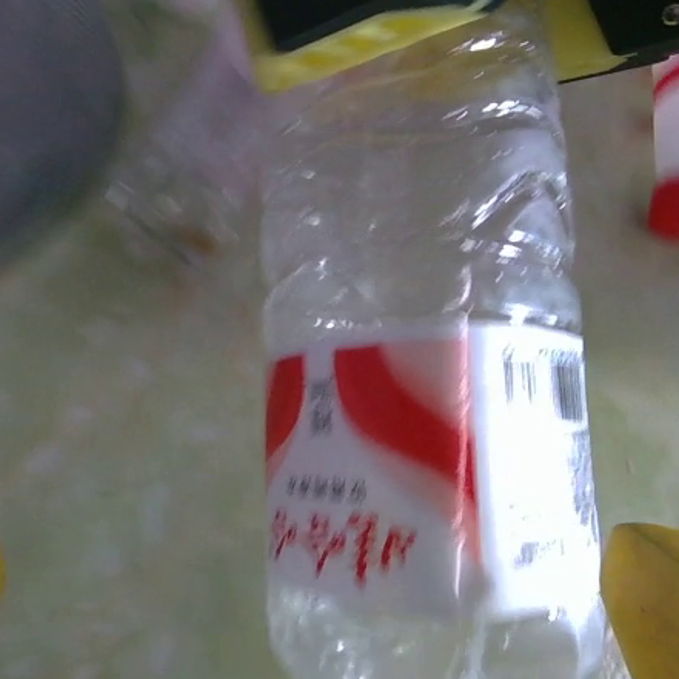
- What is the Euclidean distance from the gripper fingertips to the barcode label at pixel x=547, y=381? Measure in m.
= 0.052
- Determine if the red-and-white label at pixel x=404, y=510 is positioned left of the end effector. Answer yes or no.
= no
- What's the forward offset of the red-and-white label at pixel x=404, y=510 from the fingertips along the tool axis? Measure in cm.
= 0.6
